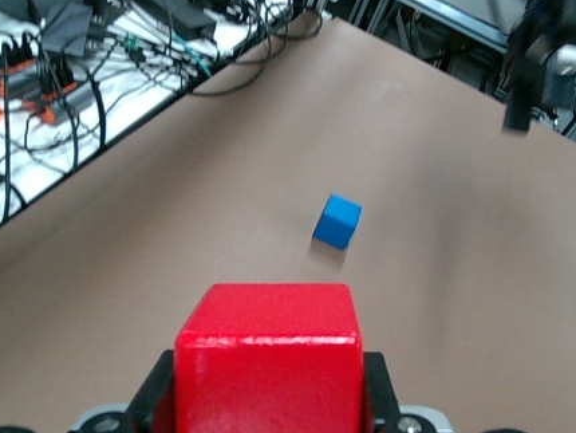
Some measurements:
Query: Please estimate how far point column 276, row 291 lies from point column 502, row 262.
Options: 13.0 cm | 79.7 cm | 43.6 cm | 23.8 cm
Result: 79.7 cm
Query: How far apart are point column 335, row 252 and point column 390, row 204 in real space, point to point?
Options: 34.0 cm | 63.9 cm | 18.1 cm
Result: 18.1 cm
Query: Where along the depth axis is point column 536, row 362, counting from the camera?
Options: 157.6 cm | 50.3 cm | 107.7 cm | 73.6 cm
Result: 73.6 cm
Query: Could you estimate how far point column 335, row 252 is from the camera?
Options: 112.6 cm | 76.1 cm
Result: 76.1 cm
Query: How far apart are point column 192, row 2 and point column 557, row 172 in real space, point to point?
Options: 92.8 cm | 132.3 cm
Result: 92.8 cm
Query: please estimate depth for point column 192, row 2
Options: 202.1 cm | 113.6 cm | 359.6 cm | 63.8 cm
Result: 113.6 cm
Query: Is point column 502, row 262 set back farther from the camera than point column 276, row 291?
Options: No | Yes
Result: Yes
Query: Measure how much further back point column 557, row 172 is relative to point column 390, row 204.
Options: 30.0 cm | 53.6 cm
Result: 30.0 cm
